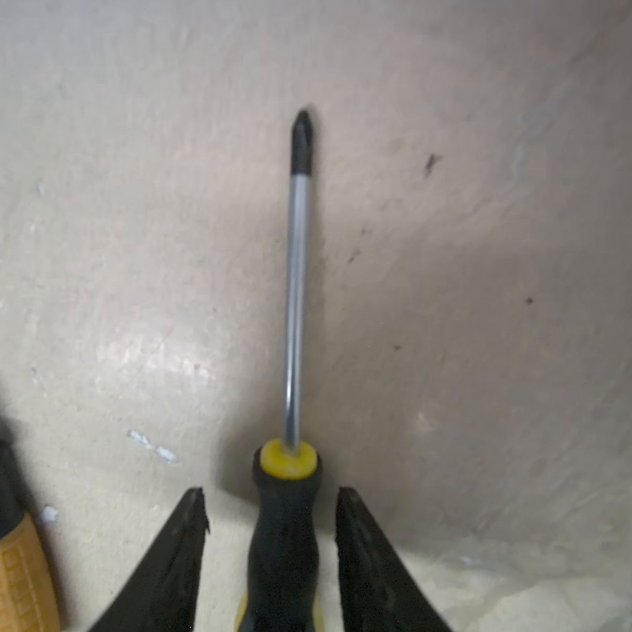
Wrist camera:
Is the screwdriver at (x=0, y=567) found on the right side of the jaws from the camera's view? True or false?
False.
